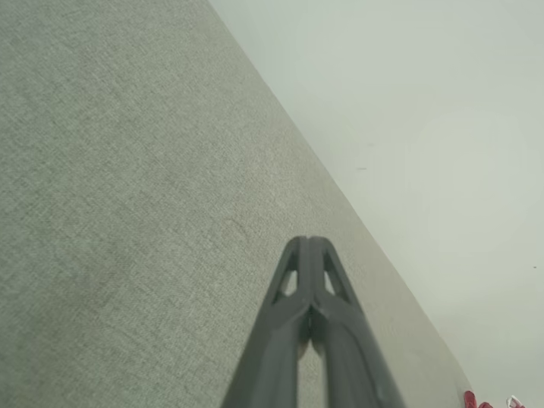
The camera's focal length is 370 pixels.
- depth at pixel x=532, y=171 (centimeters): 61.9
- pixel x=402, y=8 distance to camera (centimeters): 53.0
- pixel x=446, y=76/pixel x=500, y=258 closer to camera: pixel x=446, y=76
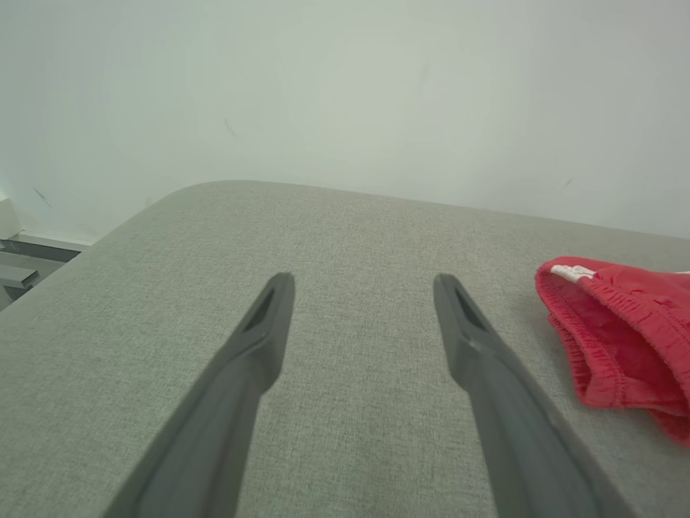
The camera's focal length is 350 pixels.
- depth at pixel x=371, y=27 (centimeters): 51.2
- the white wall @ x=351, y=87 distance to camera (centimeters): 55.4
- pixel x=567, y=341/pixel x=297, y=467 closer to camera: pixel x=297, y=467
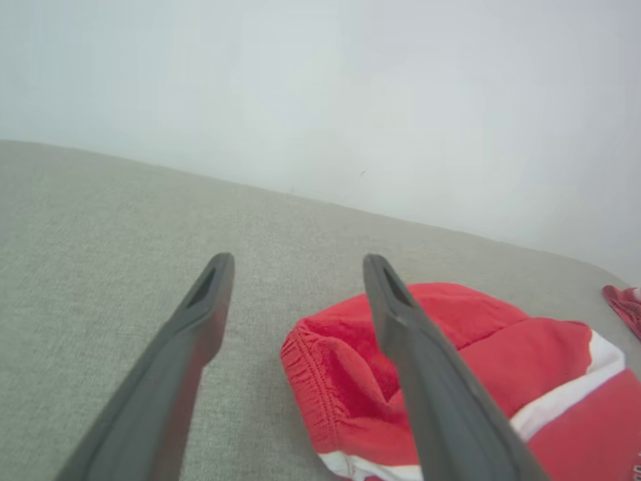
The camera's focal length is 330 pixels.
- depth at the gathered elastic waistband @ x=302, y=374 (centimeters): 16.0
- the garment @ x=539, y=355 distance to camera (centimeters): 23.0
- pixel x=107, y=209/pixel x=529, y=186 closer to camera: pixel x=107, y=209
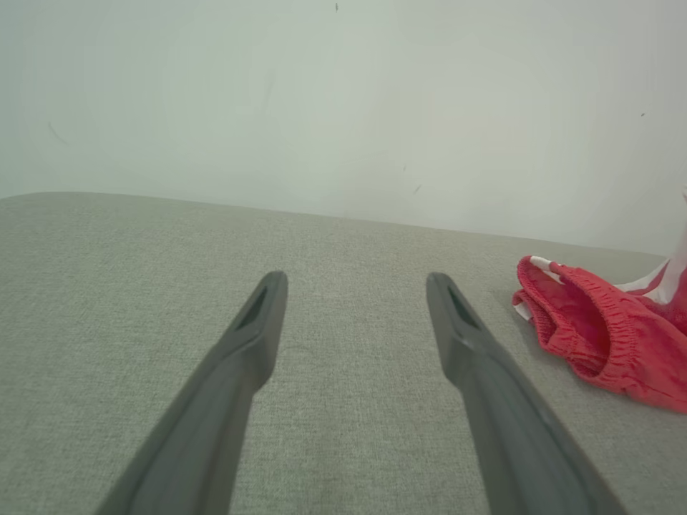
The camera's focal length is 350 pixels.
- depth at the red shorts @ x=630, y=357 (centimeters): 22.3
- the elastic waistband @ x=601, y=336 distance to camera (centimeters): 24.3
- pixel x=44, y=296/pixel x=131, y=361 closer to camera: pixel x=131, y=361
